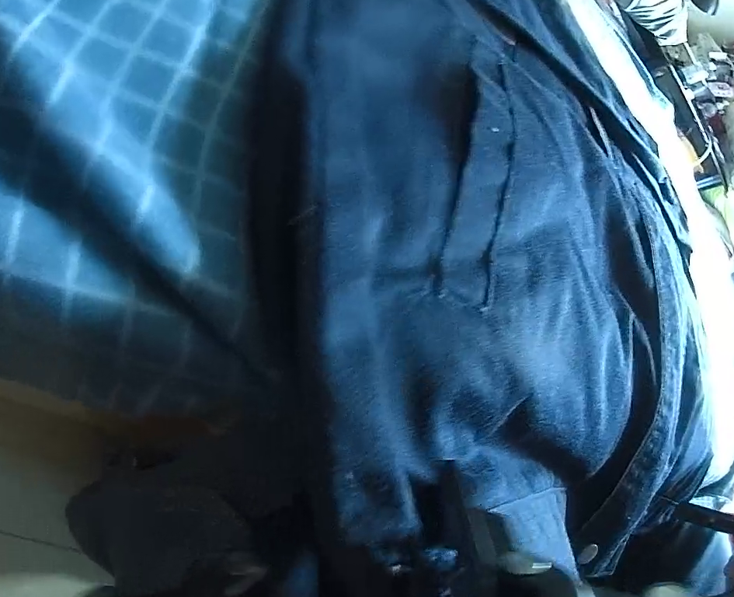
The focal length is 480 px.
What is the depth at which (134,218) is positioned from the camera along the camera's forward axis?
8.9 centimetres

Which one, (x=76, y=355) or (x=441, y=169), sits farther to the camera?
(x=441, y=169)

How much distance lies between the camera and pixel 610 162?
0.300 meters

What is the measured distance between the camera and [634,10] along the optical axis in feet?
3.835

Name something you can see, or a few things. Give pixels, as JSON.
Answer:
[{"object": "blue checked blanket", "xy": [4, 106]}]

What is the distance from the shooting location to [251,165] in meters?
0.116

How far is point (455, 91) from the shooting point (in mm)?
188

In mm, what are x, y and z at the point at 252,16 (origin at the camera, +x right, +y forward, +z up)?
(-35, 123, 86)

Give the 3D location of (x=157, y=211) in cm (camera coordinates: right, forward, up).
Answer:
(-4.4, 9.2, 1.9)

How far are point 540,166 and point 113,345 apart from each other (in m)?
0.198

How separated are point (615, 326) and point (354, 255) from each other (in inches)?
7.72

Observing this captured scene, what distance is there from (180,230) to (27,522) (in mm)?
544

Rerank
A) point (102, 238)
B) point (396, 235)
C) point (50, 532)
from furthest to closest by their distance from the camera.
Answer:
1. point (50, 532)
2. point (396, 235)
3. point (102, 238)

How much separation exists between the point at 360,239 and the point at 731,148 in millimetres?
2150

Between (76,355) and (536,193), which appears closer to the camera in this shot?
(76,355)

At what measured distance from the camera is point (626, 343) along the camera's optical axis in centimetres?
24.6

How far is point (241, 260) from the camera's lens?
0.351ft

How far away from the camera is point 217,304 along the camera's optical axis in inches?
4.01
